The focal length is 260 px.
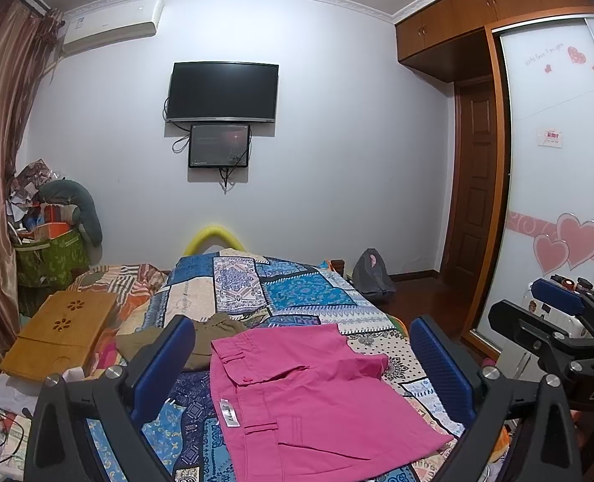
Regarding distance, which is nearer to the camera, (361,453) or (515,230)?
(361,453)

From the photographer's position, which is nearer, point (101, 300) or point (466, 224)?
point (101, 300)

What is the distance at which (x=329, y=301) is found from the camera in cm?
77.0

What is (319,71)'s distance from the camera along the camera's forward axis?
1.67 meters

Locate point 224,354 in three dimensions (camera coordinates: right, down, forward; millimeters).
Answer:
(-150, 233, 481)

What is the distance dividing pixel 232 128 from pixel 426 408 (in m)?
1.74

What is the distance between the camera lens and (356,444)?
0.828 feet

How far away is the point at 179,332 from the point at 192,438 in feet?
1.10

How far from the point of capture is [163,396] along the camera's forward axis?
3.04 inches

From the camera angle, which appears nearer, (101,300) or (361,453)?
(361,453)

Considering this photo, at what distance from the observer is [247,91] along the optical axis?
152.1 centimetres

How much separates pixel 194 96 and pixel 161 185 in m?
0.64

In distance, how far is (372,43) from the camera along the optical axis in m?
1.70

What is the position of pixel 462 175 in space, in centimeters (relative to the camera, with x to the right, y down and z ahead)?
(157.6, -63.4, 204.3)

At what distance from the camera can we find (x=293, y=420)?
0.30m

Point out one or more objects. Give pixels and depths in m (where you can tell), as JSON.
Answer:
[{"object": "olive-brown garment", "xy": [200, 343]}, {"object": "patchwork bedspread", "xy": [301, 292], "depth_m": 0.846}, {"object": "cuffed hem", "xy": [364, 364], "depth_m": 0.451}, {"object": "smaller screen", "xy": [219, 145], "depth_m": 1.569}]

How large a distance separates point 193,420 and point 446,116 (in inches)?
114.67

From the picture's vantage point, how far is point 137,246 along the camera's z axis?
1625 mm
